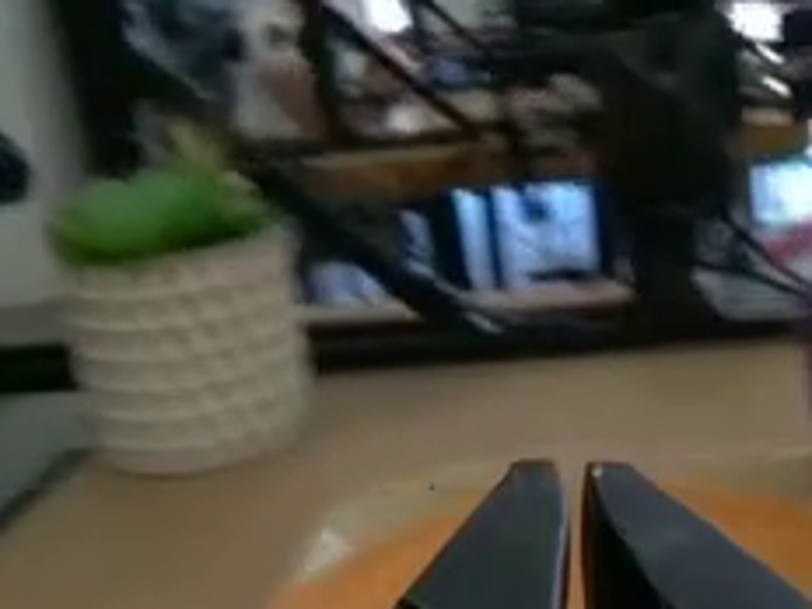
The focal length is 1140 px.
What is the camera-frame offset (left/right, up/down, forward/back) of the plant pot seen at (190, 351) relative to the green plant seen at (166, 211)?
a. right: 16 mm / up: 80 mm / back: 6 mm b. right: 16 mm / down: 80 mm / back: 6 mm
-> b.
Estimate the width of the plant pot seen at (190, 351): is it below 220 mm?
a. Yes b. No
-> a.
